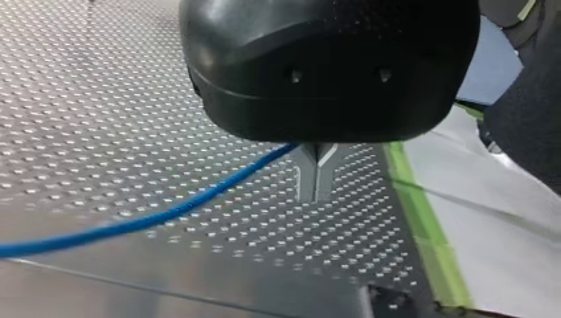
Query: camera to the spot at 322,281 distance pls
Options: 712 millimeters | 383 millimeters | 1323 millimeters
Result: 383 millimeters
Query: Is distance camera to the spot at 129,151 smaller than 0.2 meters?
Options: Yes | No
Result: No
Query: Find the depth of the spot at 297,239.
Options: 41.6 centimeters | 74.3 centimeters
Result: 41.6 centimeters
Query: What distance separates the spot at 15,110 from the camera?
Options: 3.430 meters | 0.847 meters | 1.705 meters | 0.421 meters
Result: 0.421 meters
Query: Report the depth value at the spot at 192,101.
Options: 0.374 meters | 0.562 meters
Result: 0.562 meters
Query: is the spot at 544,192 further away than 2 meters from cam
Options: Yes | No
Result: No
